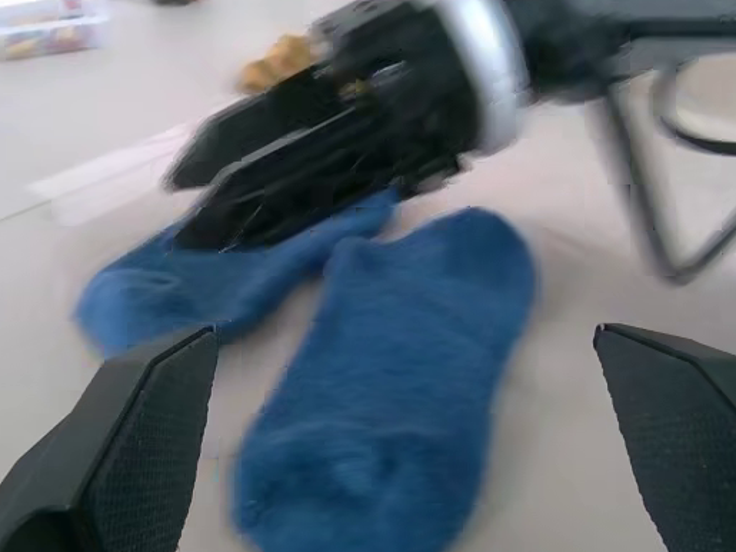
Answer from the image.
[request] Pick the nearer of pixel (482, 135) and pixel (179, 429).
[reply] pixel (179, 429)
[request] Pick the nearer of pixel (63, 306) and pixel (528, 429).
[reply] pixel (528, 429)
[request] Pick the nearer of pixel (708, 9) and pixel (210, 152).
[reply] pixel (708, 9)
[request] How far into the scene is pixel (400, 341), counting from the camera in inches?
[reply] 8.3
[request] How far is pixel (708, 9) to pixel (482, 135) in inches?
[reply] 2.8
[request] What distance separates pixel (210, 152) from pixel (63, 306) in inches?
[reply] 3.8
